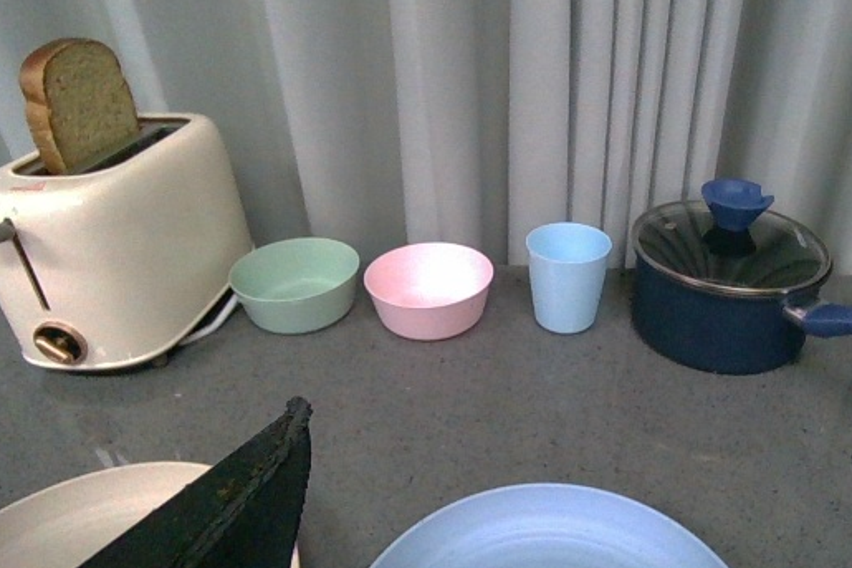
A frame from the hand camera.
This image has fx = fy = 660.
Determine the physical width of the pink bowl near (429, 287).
A gripper closing on the pink bowl near (429, 287) needs an opening of about 11.2 centimetres.
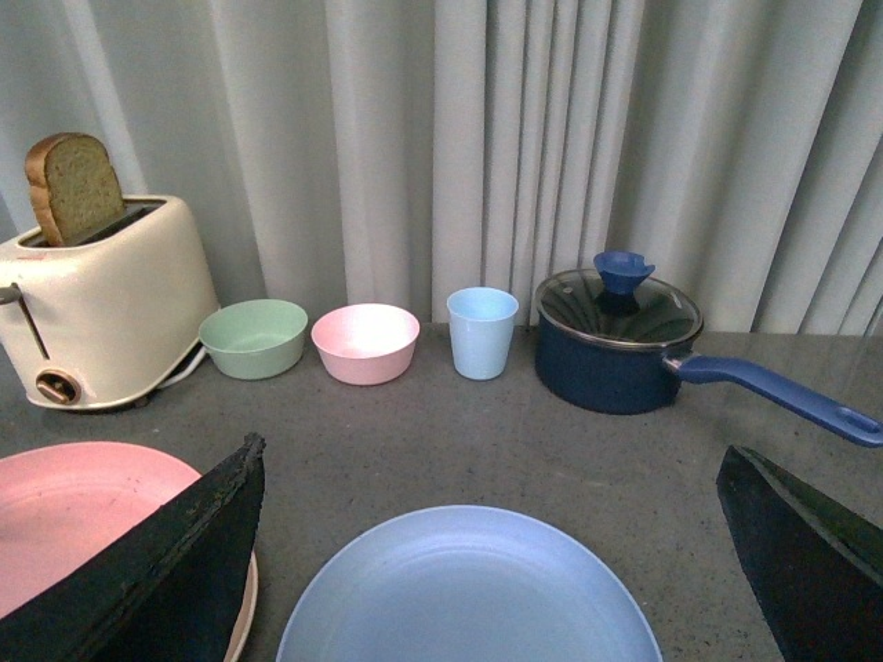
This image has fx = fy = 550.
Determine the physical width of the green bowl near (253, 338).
A gripper closing on the green bowl near (253, 338) needs an opening of about 11.1 centimetres.
